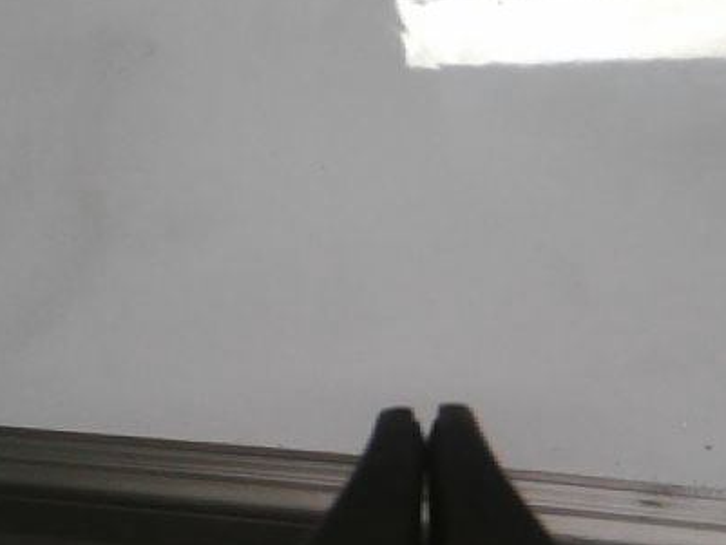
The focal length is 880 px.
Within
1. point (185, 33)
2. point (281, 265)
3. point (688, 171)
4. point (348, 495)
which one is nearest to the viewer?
point (348, 495)

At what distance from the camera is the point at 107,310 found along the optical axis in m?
0.30

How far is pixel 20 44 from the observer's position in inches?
12.97

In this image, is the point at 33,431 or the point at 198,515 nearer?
the point at 198,515

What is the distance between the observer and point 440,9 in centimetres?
29.5

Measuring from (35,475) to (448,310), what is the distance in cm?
13.6

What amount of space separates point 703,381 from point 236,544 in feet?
0.50

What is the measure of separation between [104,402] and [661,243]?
0.18m

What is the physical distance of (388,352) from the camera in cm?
27.3

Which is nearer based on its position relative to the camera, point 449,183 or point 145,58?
point 449,183

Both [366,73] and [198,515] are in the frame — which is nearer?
[198,515]

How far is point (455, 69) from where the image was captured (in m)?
0.29

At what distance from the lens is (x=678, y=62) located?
0.27m

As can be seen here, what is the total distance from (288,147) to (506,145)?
0.238 feet

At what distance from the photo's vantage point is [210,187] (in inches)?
11.81

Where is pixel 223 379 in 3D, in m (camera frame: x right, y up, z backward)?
(-0.043, -0.033, -0.283)

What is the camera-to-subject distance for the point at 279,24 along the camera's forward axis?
308mm

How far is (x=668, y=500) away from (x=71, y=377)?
18.7 centimetres

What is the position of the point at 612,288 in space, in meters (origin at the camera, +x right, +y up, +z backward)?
(0.075, -0.005, -0.262)

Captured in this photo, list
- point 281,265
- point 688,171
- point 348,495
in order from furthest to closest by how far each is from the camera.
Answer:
point 281,265 > point 688,171 > point 348,495

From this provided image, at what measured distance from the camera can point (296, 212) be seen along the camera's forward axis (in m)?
0.29

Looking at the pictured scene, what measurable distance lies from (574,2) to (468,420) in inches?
8.45

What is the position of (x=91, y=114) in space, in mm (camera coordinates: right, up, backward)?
(-94, 55, -316)
